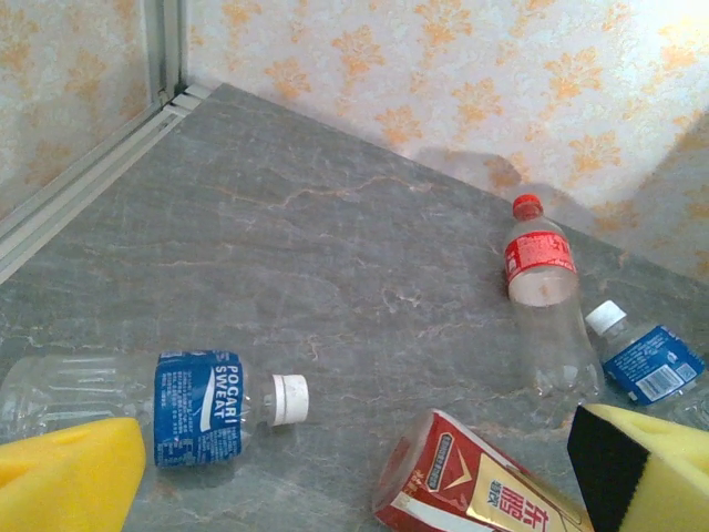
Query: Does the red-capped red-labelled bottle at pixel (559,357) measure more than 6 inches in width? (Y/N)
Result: N
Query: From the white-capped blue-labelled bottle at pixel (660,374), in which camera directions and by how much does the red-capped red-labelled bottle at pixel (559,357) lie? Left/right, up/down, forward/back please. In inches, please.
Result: left: 3.7, up: 0.7 and back: 0.7
